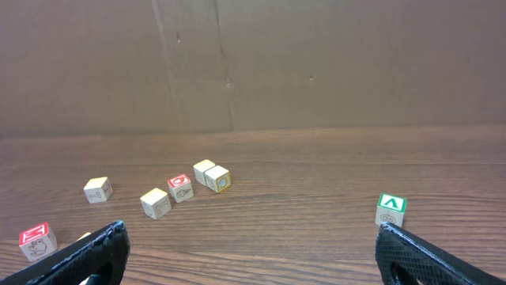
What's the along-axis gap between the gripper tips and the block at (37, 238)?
17.3cm
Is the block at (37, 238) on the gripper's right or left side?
Left
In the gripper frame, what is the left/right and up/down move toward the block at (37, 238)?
27.7cm left; 18.0cm down
